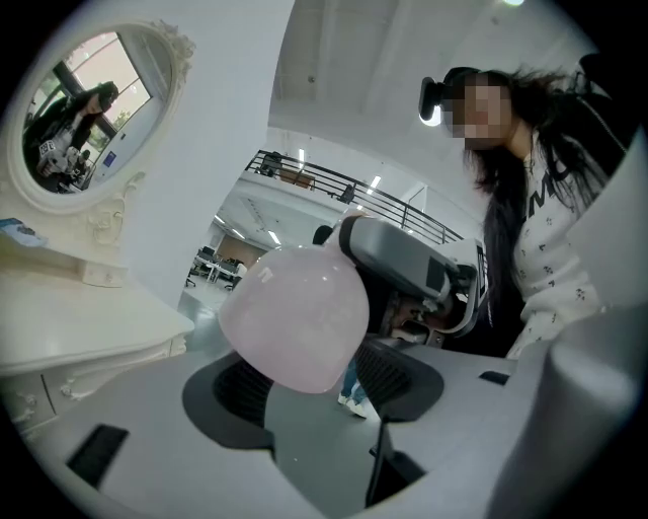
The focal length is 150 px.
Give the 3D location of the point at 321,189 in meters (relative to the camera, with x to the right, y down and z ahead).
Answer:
(-0.007, -1.631, 3.353)

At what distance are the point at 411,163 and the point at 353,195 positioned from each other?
7.075 feet

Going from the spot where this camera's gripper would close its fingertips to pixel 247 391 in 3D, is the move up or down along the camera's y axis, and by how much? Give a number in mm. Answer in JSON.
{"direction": "down", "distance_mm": 19}

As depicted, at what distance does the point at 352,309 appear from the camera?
2.95 inches

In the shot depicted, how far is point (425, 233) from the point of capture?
3.459 metres

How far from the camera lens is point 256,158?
330.1 centimetres

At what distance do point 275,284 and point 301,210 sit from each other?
310.0cm

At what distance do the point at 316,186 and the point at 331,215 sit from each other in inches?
40.56

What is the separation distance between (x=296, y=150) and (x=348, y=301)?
577.9 cm

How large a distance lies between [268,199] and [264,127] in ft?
7.161

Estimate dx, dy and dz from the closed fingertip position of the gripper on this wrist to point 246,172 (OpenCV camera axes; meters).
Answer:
(-1.709, -2.018, 2.885)

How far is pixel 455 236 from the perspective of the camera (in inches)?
137.93

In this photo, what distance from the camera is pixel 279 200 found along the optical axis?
118.42 inches

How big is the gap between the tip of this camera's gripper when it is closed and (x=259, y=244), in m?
5.741

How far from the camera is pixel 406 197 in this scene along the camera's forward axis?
465.5 cm

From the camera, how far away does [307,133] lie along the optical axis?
12.248 ft

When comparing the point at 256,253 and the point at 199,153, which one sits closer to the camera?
the point at 199,153

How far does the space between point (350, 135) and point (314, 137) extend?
1.106m

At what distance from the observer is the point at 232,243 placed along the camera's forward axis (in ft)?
17.303

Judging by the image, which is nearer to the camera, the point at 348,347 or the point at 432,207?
the point at 348,347

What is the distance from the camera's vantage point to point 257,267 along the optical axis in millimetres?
79

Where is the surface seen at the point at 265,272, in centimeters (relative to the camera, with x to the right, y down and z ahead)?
(-2.8, 0.6, 7.5)

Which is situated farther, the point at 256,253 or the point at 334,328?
the point at 256,253

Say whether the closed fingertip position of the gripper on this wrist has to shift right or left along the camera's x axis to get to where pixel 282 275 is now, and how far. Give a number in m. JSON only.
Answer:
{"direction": "left", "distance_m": 0.027}

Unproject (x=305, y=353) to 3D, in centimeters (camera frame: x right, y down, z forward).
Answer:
(-0.8, 4.4, 6.5)

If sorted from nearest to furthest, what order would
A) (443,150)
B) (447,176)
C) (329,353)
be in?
1. (329,353)
2. (443,150)
3. (447,176)

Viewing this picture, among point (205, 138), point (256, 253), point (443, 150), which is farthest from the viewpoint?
point (256, 253)
